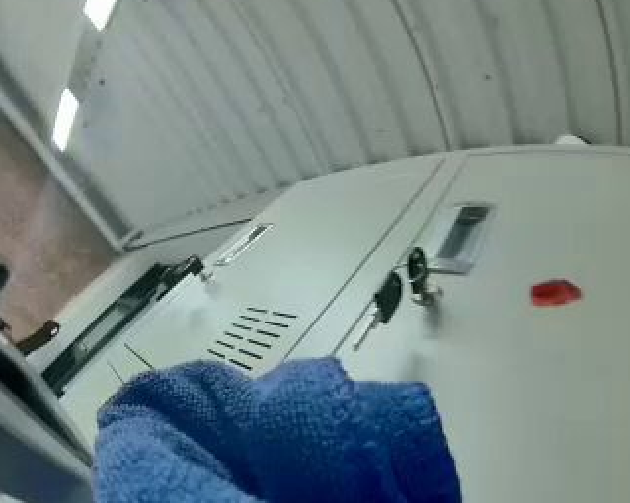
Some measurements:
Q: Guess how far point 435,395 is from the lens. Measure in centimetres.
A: 13.2 centimetres.
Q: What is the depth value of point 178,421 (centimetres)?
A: 6.4 centimetres.
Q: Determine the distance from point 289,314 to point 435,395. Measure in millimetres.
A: 133 millimetres.
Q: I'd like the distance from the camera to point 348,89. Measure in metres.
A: 1.587 metres.
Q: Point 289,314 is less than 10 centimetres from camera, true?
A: Nope.
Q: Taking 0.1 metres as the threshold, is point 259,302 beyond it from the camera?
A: Yep.
